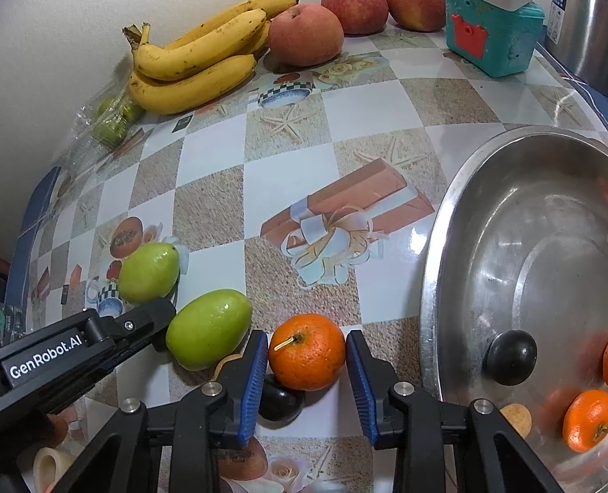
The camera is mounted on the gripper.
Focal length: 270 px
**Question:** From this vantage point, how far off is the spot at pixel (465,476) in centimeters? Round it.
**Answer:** approximately 5 centimeters

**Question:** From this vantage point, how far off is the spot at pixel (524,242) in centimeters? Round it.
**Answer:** approximately 12 centimeters

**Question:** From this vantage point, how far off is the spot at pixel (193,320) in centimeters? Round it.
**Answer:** approximately 13 centimeters

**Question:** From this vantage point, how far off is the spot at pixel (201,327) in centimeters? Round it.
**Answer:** approximately 13 centimeters

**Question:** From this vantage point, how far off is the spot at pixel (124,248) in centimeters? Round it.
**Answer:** approximately 21 centimeters

